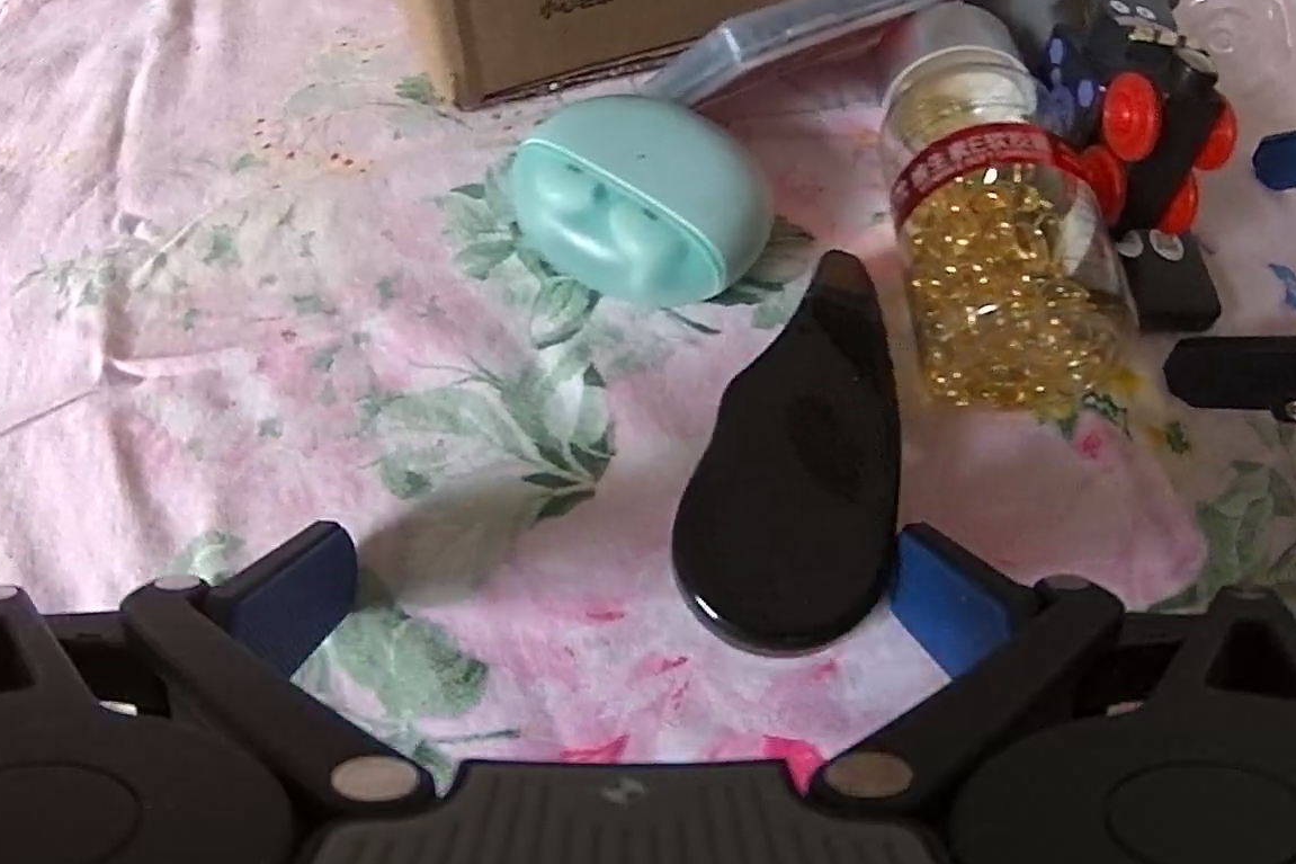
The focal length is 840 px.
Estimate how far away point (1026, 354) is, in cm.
15.6
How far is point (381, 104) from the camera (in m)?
0.22
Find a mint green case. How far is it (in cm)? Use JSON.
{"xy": [634, 194], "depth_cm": 17.4}
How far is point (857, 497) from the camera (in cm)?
14.8
